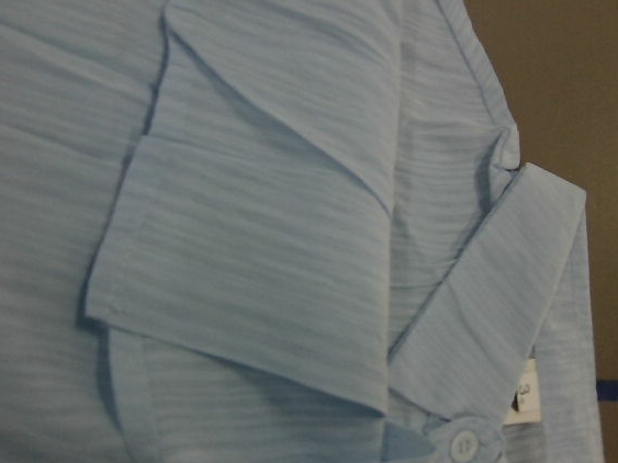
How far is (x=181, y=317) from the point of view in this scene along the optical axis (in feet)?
0.50

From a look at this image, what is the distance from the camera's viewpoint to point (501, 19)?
0.24 m

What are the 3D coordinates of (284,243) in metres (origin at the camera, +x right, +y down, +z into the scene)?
(-0.008, 0.004, 0.169)

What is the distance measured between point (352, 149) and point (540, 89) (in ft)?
0.40

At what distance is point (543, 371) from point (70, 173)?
20.5 centimetres

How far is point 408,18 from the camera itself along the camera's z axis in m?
0.22

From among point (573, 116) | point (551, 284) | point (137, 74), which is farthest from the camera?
point (573, 116)

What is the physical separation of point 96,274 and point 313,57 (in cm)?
10.9

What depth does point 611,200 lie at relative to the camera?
26.4 cm

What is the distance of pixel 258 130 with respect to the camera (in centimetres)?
17.5

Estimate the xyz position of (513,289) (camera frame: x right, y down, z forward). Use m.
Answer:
(0.090, 0.025, 0.224)

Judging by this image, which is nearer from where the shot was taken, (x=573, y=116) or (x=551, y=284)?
(x=551, y=284)

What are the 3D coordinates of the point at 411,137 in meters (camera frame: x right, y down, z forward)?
(0.043, -0.039, 0.212)

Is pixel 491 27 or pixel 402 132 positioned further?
pixel 491 27

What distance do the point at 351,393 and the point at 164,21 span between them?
0.14 m

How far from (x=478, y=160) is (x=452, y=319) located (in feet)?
0.24

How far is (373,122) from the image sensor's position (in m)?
0.20

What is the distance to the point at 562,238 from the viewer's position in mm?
241

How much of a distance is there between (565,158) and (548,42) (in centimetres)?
6.1

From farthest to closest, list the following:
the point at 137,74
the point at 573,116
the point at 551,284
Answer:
the point at 573,116, the point at 551,284, the point at 137,74

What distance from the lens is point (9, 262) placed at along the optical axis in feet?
0.46

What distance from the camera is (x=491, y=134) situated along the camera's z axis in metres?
0.23

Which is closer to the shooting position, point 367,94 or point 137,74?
point 137,74
